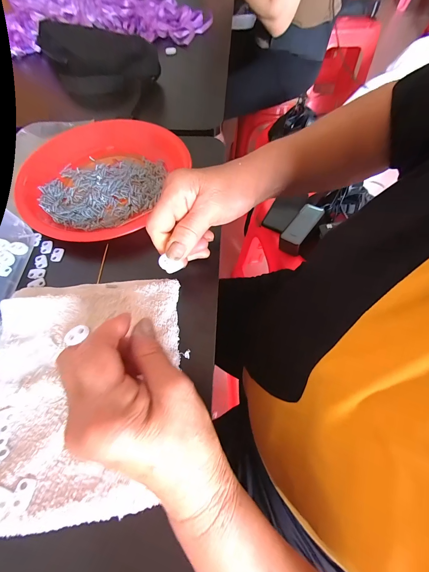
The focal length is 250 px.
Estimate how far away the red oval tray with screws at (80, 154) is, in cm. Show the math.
Opposite edges: (16, 209), (189, 152)
Physical size ≈ 25.7 cm
Size in pixels = sqrt((189 - 16)^2 + (209 - 152)^2) = 182 px
Depth = focal length * physical size / size in pixels = 250 * 25.7 / 182 = 35.3 cm
